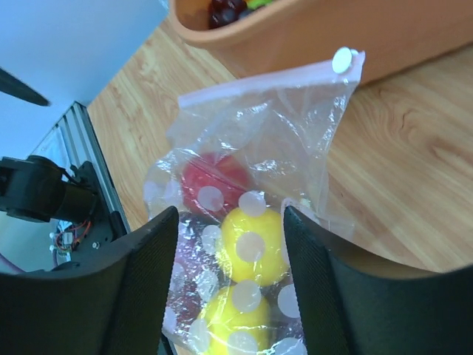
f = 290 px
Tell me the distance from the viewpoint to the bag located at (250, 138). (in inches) Roughly 9.4 in.
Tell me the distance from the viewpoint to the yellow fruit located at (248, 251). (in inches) Roughly 9.8 in.
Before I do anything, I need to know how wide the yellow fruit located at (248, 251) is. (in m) About 0.054 m across.
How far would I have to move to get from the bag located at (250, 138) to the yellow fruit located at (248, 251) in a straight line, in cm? Approximately 9.7 cm.
